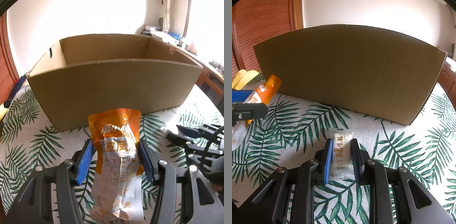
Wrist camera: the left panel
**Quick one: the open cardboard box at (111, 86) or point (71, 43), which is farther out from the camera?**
point (71, 43)

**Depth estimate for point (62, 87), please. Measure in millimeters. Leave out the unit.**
112

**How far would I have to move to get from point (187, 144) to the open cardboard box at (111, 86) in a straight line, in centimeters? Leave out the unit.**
14.3

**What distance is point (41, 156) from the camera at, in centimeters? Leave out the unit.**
14.6

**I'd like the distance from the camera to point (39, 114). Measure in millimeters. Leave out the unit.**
206

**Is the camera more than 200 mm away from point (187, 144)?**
Nope

